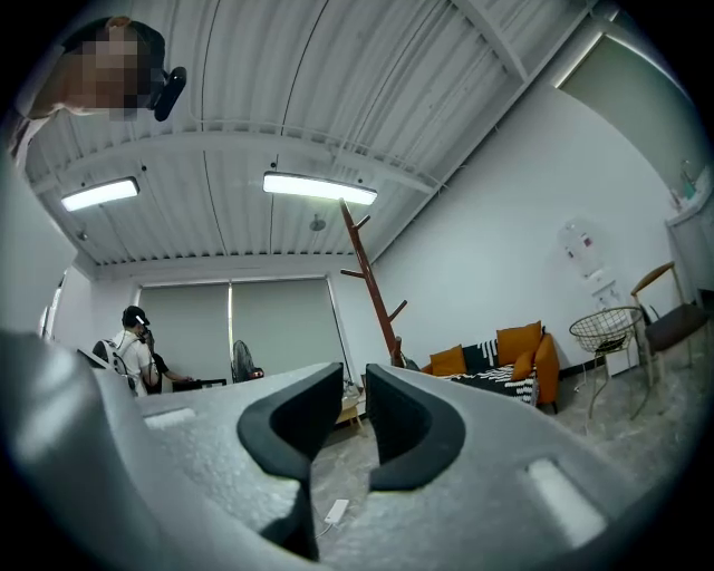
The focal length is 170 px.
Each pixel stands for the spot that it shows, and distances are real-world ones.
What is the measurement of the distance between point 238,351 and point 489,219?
3.008 m

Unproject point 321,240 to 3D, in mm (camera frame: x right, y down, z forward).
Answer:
(-593, -727, 2747)

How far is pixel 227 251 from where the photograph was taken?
226.8 cm

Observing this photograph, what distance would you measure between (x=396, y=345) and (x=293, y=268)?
8.855 ft

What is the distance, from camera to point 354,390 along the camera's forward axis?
212.7 centimetres

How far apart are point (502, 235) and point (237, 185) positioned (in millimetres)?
2915

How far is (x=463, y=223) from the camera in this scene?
1853mm

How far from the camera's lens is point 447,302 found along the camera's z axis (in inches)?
83.08

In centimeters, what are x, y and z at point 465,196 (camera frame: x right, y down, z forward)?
(136.4, -109.2, 176.9)

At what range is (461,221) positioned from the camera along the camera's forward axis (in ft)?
6.157

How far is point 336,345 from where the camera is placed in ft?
8.977

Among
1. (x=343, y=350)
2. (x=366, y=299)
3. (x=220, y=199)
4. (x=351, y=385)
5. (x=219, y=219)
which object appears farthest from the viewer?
(x=366, y=299)

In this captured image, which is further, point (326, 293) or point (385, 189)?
point (326, 293)

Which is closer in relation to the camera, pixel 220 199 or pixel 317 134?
pixel 317 134

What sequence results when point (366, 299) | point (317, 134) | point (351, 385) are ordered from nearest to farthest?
point (317, 134), point (351, 385), point (366, 299)

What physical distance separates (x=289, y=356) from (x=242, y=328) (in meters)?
0.847

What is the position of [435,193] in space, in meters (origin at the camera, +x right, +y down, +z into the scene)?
(1.145, -1.318, 2.163)

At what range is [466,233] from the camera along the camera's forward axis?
5.991ft

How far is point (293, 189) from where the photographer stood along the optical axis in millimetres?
1356

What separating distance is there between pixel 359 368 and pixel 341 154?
109.53 inches

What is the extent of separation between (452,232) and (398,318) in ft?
5.471

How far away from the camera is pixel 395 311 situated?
558mm

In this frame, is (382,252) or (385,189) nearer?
(385,189)
